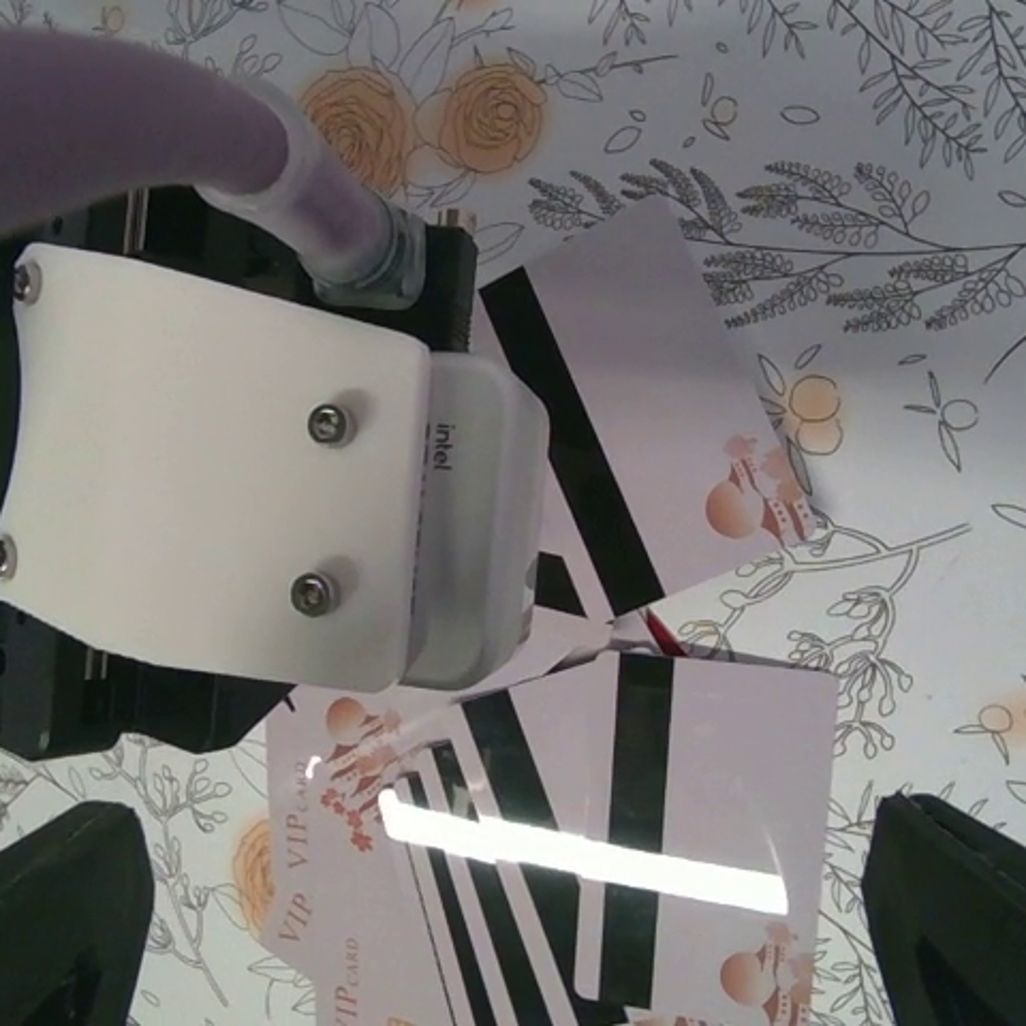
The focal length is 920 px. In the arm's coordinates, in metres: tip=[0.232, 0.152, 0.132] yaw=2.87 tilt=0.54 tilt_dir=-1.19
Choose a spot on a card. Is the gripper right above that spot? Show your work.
Card: pixel (710, 770)
Going straight down, the gripper lands at: (710, 656)
Offset right in the image ~ 0.000 m
Offset up in the image ~ -0.027 m
Image right, in the arm's axes = (cos(yaw), sin(yaw)) = (cos(2.87), sin(2.87)) = (-0.963, 0.268)
Image up, in the arm's axes = (-sin(yaw), cos(yaw)) = (-0.268, -0.963)
Move = offset right * image right + offset up * image up = 0.000 * (-0.963, 0.268) + (-0.027) * (-0.268, -0.963) = (0.007, 0.026) m
New position = tip + move = (0.232, 0.152) + (0.007, 0.026) = (0.239, 0.178) m
Distance to move = sqrt(0.007**2 + 0.026**2) = 0.027 m
Lined up (within 0.02 m)? 0.027 >= 0.02, so no
